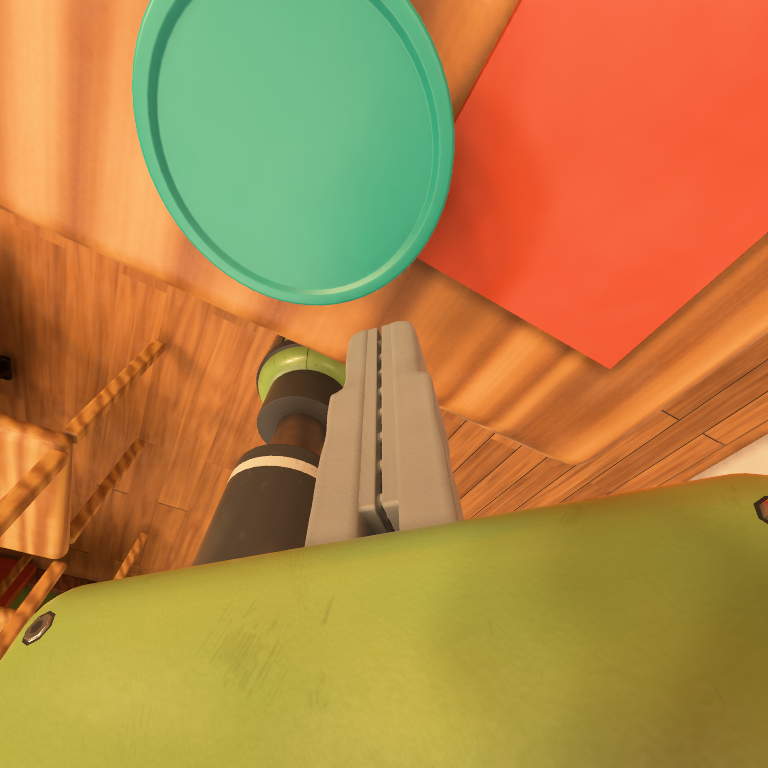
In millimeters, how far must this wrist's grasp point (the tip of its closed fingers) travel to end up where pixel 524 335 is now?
109

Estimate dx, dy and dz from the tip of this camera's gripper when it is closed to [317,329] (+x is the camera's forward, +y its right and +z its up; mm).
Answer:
(73, -41, 10)

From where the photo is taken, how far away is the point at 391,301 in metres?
0.206

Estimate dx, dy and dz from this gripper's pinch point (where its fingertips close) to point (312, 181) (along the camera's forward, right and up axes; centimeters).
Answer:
(-1.7, -2.6, 4.8)

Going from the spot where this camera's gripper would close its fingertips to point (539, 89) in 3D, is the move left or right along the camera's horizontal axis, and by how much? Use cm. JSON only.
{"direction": "right", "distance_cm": 5.8}

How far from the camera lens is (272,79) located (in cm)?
11.1

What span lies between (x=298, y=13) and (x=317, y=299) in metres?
0.085

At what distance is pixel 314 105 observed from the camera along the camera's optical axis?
11.4 cm

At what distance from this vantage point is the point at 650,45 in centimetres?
13.2

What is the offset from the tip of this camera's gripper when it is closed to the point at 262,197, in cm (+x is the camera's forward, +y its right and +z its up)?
(-1.4, -4.5, 4.4)

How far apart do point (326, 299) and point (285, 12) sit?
85mm

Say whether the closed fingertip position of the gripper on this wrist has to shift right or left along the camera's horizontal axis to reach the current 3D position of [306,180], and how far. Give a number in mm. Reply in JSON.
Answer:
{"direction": "left", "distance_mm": 28}

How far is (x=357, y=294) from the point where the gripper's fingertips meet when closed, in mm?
20

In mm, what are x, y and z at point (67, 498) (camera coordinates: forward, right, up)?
(900, -777, -281)

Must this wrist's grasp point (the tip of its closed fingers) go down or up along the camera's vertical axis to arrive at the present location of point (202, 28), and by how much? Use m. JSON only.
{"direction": "up", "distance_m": 0.079}

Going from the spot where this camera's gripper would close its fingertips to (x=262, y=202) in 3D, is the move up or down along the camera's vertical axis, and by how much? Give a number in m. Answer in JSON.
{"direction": "up", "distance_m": 0.043}

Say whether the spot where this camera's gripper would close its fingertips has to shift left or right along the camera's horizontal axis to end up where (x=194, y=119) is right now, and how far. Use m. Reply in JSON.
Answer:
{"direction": "left", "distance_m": 0.062}

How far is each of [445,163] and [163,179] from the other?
0.317 ft

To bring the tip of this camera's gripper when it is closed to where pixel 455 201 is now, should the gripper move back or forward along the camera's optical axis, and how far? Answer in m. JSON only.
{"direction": "forward", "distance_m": 0.020}

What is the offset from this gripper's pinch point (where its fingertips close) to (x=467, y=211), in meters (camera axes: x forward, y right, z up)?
(0.023, 0.037, 0.056)
